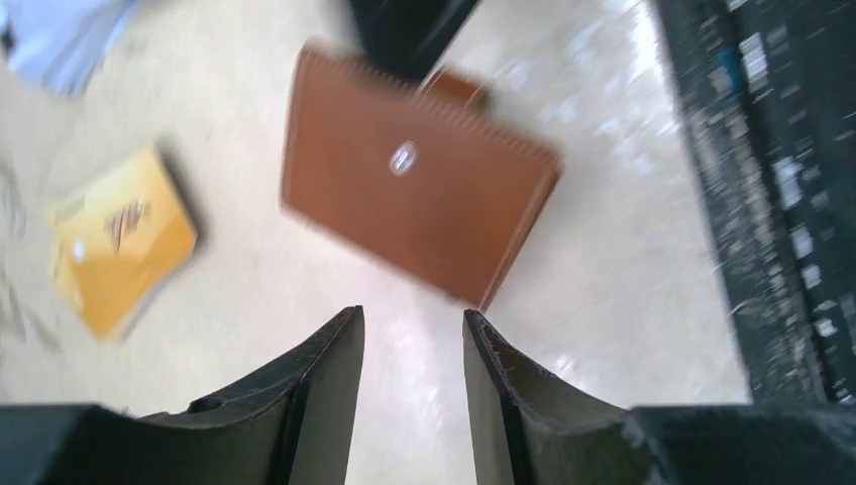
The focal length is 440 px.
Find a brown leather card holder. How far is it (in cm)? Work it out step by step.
Pixel: (426, 182)
Edges: (293, 97), (532, 225)
Apparent size = sqrt((532 - 293)^2 + (225 - 97)^2) = 271 px
Actual size: about 10.5 cm
Distance from the camera = focal length * actual size / apparent size = 440 * 10.5 / 271 = 17.0 cm
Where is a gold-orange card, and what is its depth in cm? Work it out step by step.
Pixel: (123, 226)
Edges: (87, 188), (151, 289)
Apparent size = sqrt((151 - 87)^2 + (289 - 188)^2) = 120 px
Actual size: about 6.3 cm
Distance from the camera = focal length * actual size / apparent size = 440 * 6.3 / 120 = 23.1 cm
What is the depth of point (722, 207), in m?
0.17
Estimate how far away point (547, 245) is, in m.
0.19
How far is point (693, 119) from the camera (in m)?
0.17
